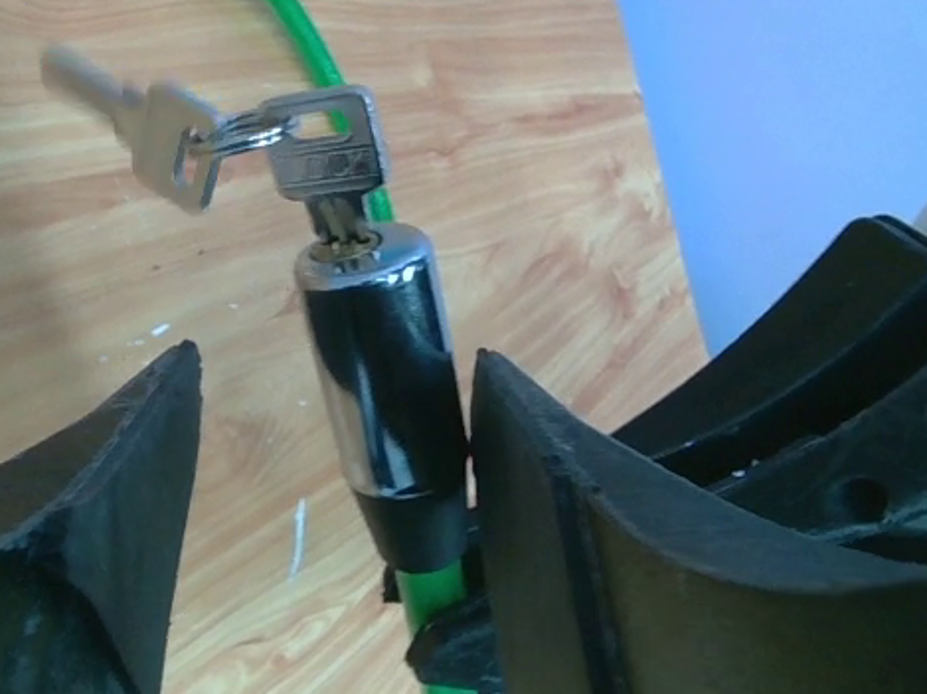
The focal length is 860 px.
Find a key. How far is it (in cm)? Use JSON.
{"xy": [331, 165], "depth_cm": 12.3}
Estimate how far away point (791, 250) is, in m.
0.743
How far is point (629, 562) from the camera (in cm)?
7.0
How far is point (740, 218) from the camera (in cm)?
76.2
